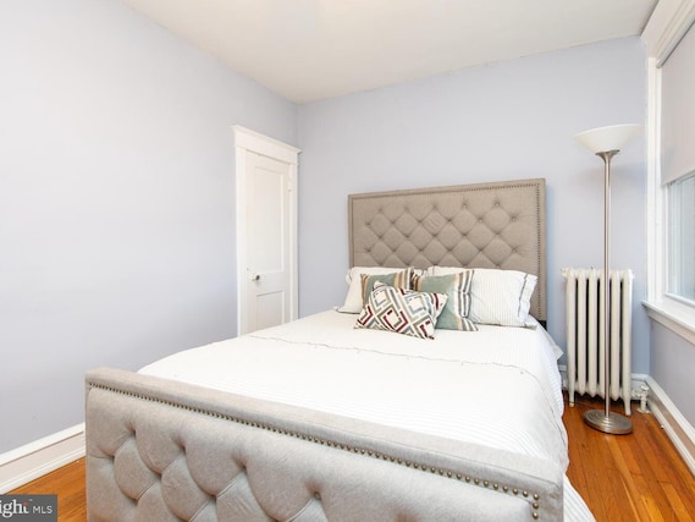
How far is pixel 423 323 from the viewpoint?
6.55ft

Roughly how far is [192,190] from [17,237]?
41.3 inches

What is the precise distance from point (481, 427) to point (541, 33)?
104 inches

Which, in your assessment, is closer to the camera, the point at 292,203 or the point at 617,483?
the point at 617,483

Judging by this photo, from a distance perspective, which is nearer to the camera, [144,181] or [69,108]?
[69,108]

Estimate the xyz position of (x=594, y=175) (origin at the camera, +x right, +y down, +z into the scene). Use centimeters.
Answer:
(176, -61, 262)

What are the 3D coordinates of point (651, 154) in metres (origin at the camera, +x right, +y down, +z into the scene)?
(2.03, -0.71, 2.44)

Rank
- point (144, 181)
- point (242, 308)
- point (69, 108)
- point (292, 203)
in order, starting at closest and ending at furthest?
point (69, 108) < point (144, 181) < point (242, 308) < point (292, 203)

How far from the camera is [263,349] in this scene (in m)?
1.78

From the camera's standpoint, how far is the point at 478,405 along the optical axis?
110 cm

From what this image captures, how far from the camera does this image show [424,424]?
1.01 meters

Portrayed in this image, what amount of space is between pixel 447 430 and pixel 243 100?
2973 millimetres

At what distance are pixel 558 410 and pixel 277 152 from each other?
2905mm

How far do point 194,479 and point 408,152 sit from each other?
280 cm

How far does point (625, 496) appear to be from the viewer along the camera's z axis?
1.58 meters

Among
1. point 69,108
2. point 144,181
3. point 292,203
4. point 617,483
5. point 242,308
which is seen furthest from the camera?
point 292,203

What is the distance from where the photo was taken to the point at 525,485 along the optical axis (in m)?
0.73

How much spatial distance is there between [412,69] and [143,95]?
194 centimetres

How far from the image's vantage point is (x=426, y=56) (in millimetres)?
2814

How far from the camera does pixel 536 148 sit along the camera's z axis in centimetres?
277

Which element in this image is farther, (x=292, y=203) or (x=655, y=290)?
(x=292, y=203)

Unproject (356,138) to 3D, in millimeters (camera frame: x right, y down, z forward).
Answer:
(84, -1113, 3463)

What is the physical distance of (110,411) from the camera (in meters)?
1.32
